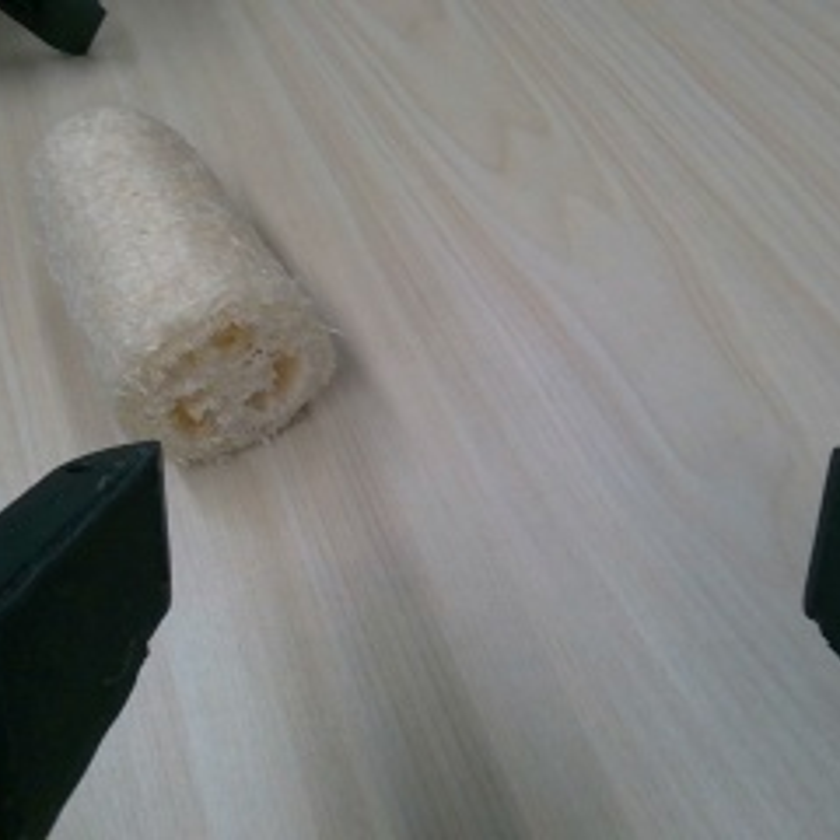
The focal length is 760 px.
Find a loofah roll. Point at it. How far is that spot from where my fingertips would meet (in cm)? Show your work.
Where the fingertips would meet: at (472, 464), depth ≈ 11.2 cm
Loofah roll: at (187, 306), depth ≈ 14.6 cm
Forward = object depth − fingertip depth = 14.6 − 11.2 = 3.4 cm
Right of the fingertips ≈ -5.2 cm
Down from the fingertips ≈ -2.8 cm
Straight-line distance = √(forward² + right² + down²) = √(3.4² + (-5.2)² + (-2.8)²) = 6.8 cm
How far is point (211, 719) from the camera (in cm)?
15.2
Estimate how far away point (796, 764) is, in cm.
14.4
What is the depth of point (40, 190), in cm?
17.9
